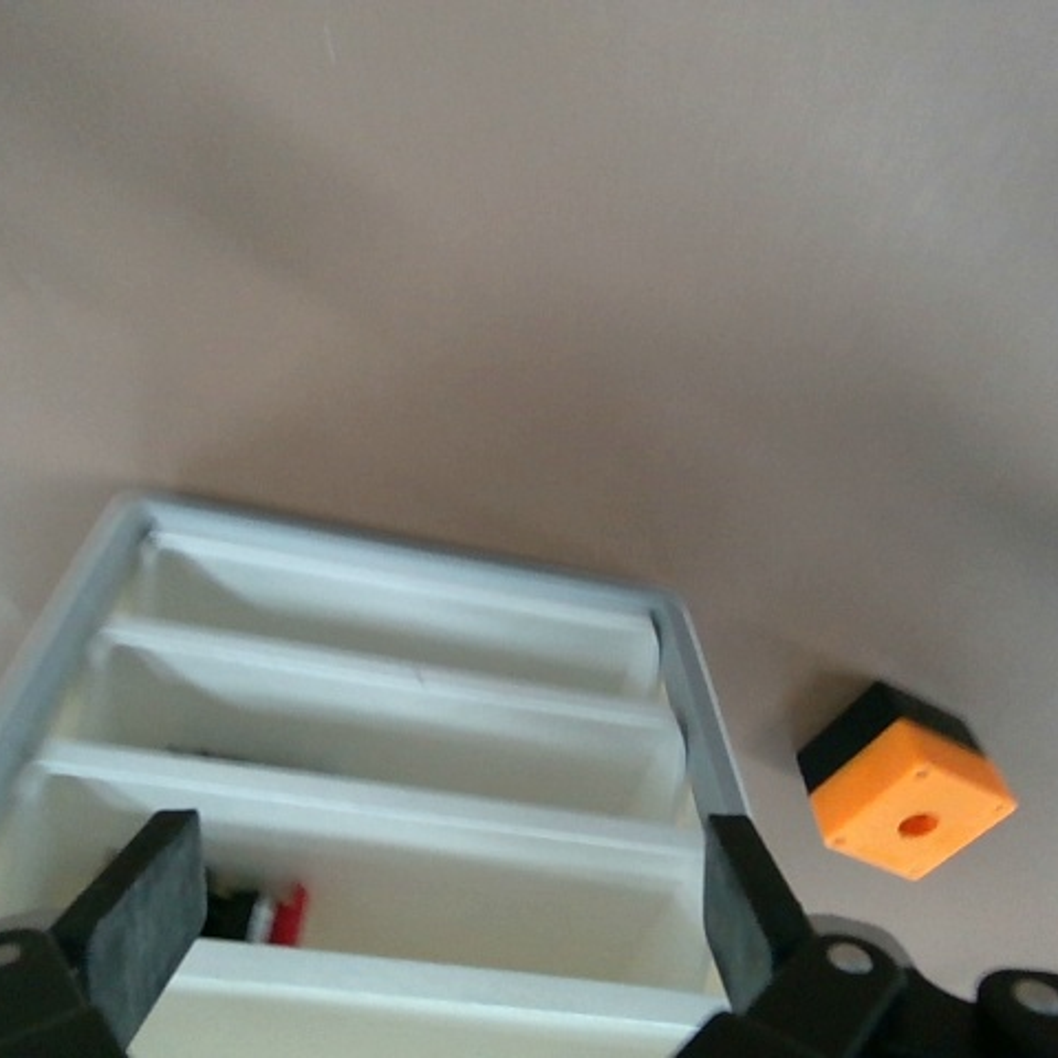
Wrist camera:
I'm about to grab the orange cube. How wide is it? Answer in centimetres.

10.6 centimetres

